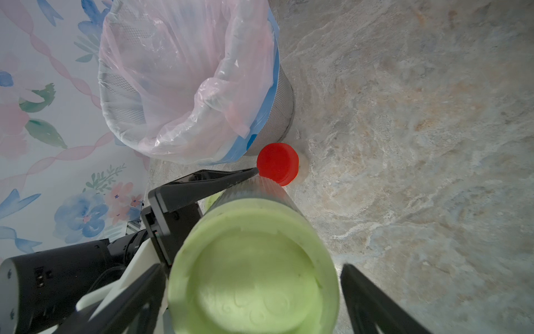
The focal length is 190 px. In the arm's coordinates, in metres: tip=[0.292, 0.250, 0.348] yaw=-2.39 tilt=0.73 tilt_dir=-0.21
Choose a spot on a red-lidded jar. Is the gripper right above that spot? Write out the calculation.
Red-lidded jar: pixel (277, 163)
Going straight down, the gripper lands at: (256, 274)
Gap right in the picture ≈ -0.065 m (measured in the arm's xy plane; from this camera angle, the point appears right of the landing spot)
Gap up in the picture ≈ 0.083 m
Picture right, in the arm's axes = (cos(yaw), sin(yaw)) = (cos(-2.39), sin(-2.39)) = (-0.731, -0.683)
Picture up, in the arm's axes = (-sin(yaw), cos(yaw)) = (0.683, -0.731)
Move = gap right · picture right + gap up · picture up = -0.065 · (-0.731, -0.683) + 0.083 · (0.683, -0.731) = (0.104, -0.016) m
New position = tip + move = (0.292, 0.250) + (0.104, -0.016) = (0.396, 0.234) m
Distance to move = √(0.104² + (-0.016)²) = 0.105 m
Lined up (within 0.02 m)? 0.105 ≥ 0.02, so no
